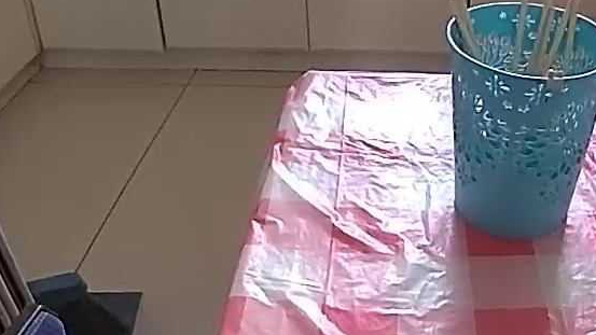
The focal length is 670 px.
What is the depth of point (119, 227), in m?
1.198
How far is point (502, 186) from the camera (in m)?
0.496
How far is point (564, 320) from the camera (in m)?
0.446
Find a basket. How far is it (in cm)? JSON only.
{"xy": [523, 131], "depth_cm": 45.8}
